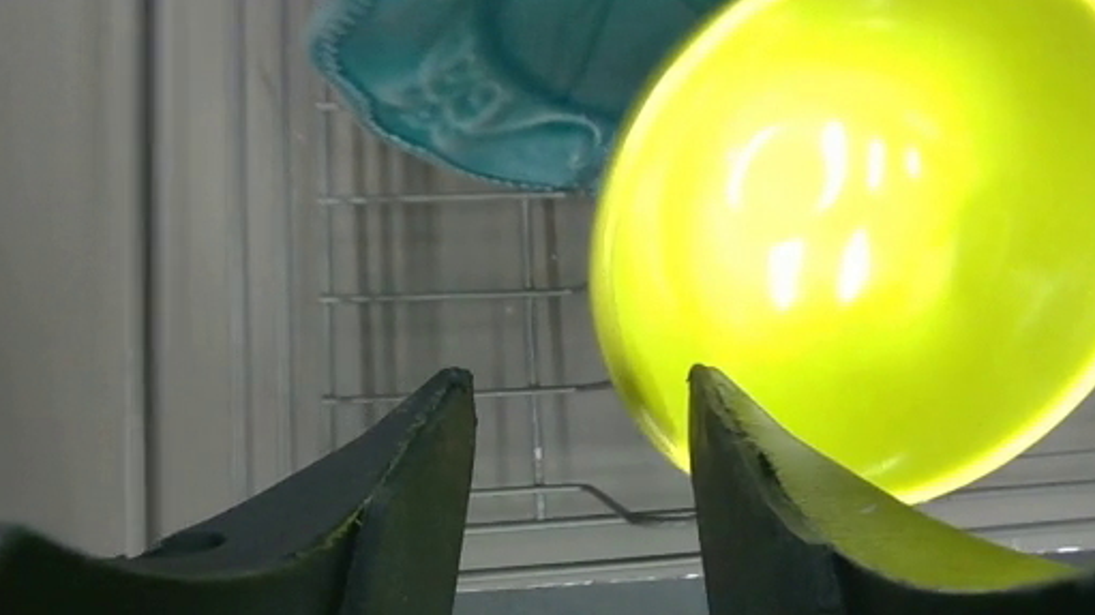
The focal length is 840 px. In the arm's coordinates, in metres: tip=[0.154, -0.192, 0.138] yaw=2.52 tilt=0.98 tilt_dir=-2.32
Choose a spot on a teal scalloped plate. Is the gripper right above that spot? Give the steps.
Teal scalloped plate: at (491, 33)
Where the gripper would land: (511, 379)
Gap right in the image ~ -0.015 m
Gap up in the image ~ 0.077 m
Image right, in the arm's axes = (cos(yaw), sin(yaw)) = (cos(2.52), sin(2.52)) = (-0.813, 0.582)
Image up, in the arm's axes = (-sin(yaw), cos(yaw)) = (-0.582, -0.813)
Move = gap right * image right + gap up * image up = -0.015 * (-0.813, 0.582) + 0.077 * (-0.582, -0.813) = (-0.033, -0.071) m
Target = tip + move = (0.154, -0.192) + (-0.033, -0.071) = (0.121, -0.263) m
Length of the move = sqrt((-0.033)**2 + (-0.071)**2) = 0.078 m
Lined up (within 0.02 m)? 0.078 >= 0.02, so no
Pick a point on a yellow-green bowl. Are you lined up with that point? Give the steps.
Yellow-green bowl: at (892, 193)
Where the gripper would land: (511, 379)
Gap right in the image ~ 0.071 m
Gap up in the image ~ 0.041 m
Image right, in the arm's axes = (cos(yaw), sin(yaw)) = (cos(2.52), sin(2.52)) = (-0.813, 0.582)
Image up, in the arm's axes = (-sin(yaw), cos(yaw)) = (-0.582, -0.813)
Move = gap right * image right + gap up * image up = 0.071 * (-0.813, 0.582) + 0.041 * (-0.582, -0.813) = (-0.082, 0.008) m
Target = tip + move = (0.154, -0.192) + (-0.082, 0.008) = (0.072, -0.184) m
Length of the move = sqrt((-0.082)**2 + 0.008**2) = 0.082 m
Lined up (within 0.02 m)? 0.082 >= 0.02, so no
